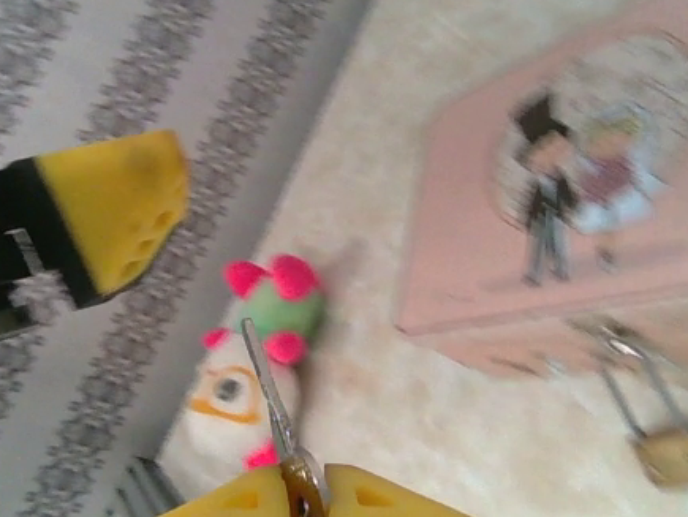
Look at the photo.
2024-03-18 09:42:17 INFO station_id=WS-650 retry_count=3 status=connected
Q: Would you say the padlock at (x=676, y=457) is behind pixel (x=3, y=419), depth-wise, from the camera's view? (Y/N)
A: N.
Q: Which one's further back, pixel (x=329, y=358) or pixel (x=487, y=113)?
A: Pixel (x=329, y=358).
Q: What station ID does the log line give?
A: WS-650
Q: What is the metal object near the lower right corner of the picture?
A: A padlock
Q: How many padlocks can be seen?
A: One
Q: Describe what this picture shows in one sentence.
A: A blurry view past yellow gripper parts shows a pink box with a cartoon couple on it, a padlock, and a small white, green and pink toy on a pale mottled surface.
